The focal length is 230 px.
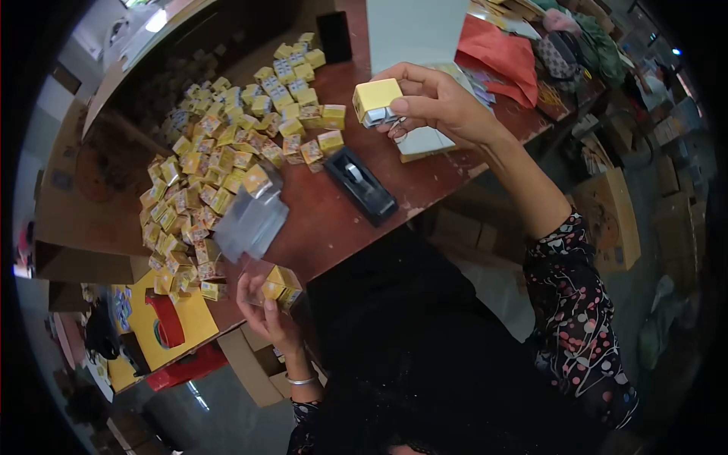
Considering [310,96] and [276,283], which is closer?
[276,283]

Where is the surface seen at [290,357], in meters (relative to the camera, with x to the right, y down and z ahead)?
(-0.127, 0.206, 0.322)

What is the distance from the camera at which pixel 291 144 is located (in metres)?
0.425

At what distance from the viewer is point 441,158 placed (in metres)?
0.472

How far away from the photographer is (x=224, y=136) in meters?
0.403

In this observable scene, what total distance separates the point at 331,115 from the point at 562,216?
0.459m

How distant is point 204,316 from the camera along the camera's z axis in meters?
0.418

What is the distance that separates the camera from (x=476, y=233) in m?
1.040

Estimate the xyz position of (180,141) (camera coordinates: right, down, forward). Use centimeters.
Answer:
(-46.4, -22.1, 40.1)

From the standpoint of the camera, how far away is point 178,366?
656mm

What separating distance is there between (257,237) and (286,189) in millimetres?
120

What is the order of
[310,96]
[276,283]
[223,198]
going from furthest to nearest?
1. [310,96]
2. [223,198]
3. [276,283]

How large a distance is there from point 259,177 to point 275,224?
0.099 metres

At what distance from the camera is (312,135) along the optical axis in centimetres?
48.3

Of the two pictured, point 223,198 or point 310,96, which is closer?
point 223,198

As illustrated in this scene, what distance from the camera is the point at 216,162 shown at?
38.0 cm

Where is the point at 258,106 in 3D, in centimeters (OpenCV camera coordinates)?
(-26.6, -29.8, 45.6)

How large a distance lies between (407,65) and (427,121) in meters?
0.079

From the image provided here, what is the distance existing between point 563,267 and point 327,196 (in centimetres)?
43.4

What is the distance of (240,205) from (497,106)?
0.677 metres

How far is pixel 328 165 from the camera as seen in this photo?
405 mm

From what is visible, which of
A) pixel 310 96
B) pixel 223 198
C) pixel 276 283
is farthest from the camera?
pixel 310 96
